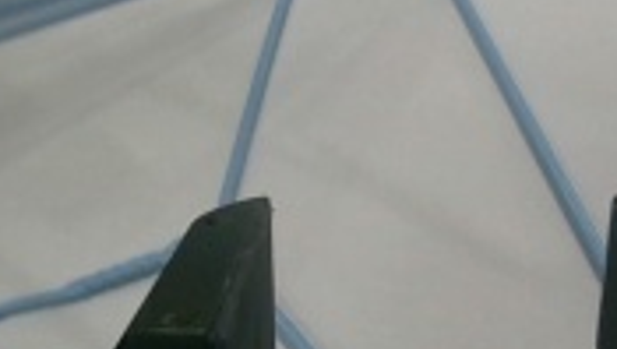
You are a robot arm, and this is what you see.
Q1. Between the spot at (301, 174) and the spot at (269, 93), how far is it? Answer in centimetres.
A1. 4.0 centimetres

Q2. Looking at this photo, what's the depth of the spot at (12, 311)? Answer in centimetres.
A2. 25.0 centimetres

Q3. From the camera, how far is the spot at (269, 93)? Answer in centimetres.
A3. 27.3 centimetres

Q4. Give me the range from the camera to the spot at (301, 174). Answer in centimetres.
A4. 24.7 centimetres

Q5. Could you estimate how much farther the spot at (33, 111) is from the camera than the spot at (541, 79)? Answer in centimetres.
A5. 6.8 centimetres

